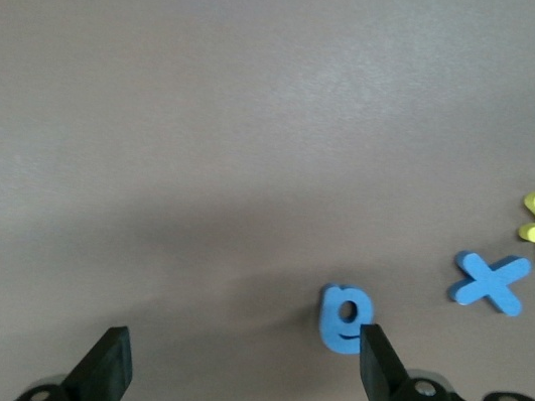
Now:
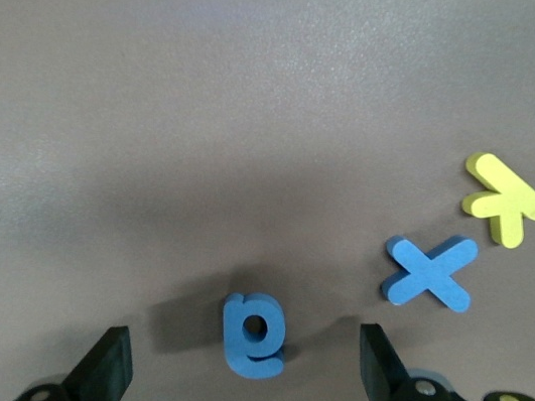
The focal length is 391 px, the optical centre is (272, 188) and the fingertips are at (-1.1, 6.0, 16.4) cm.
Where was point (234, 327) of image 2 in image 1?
[332, 309]
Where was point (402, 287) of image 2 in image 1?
[468, 291]
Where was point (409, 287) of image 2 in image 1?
[473, 291]
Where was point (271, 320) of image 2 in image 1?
[361, 307]
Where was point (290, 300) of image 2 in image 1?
[378, 293]
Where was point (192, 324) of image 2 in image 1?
[295, 305]
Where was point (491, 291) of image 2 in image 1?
out of view
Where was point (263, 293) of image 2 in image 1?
[357, 284]
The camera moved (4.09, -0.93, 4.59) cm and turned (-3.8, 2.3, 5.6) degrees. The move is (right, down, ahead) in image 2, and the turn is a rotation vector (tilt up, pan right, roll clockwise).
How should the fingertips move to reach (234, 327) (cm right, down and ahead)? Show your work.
In image 1: (332, 309)
Lens distortion: small
With the camera's turn undone = (332, 309) rotated by (3.8, -2.3, -5.6) degrees = (325, 275)
Shift in x = 325 − 234 = 91 px
Pixels from centre = 325 − 272 = 53 px
Depth = (focal length × move right − pixels from centre × move ahead) / shift = (391 × 4.09 − 53 × 4.59) / 91 = (1599.19 − 243.27) / 91 = 1355.92 / 91 = 14.9 cm
Right of the camera = (x − centre x) × depth / focal length = (234 − 272) × 14.9 / 391 = -1.4 cm
Down from the camera = (y − centre y) × depth / focal length = (327 − 188) × 14.9 / 391 = 5.3 cm
From the fingertips = (right, down, depth) − fingertips = (-1.4, 5.3, 14.9) − (-1.1, 6.0, 16.4) = (-0.3, -0.7, -1.5) cm
If I closed now, would that point be between the fingertips? yes
